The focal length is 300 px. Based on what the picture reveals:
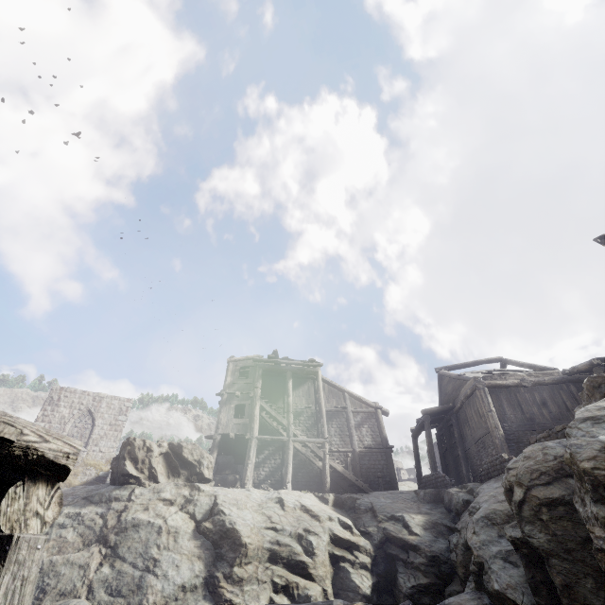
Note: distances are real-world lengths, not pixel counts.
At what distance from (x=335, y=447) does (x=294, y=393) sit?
15.9 feet

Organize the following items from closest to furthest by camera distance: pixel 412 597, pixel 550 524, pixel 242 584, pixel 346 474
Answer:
1. pixel 550 524
2. pixel 242 584
3. pixel 412 597
4. pixel 346 474

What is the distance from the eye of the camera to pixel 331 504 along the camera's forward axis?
15953mm

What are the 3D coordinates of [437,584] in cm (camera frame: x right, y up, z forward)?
(513, -1074, 1152)

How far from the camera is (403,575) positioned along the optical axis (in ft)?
39.8

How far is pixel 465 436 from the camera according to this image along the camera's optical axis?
19797mm

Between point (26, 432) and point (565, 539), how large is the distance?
30.4 feet

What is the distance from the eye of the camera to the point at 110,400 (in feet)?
85.9

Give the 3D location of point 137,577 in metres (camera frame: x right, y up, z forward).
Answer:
(-5.50, -9.16, 10.09)

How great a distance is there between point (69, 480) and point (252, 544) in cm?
1928

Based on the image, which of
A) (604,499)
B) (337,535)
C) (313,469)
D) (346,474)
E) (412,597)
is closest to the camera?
(604,499)

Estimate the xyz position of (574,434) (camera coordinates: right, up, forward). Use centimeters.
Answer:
(478, -232, 532)

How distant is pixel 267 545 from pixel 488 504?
320 inches

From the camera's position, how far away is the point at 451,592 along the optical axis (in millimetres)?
10641

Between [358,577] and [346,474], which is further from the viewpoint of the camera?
[346,474]

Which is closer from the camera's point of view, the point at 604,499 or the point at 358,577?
the point at 604,499

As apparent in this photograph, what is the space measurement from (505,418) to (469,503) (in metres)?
5.91

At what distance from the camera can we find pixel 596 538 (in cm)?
434

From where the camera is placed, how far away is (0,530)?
3119 mm

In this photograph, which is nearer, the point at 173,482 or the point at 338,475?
the point at 173,482

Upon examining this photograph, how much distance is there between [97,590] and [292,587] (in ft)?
21.2

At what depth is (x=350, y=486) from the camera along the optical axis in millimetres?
20000

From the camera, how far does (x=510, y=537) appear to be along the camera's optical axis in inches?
274
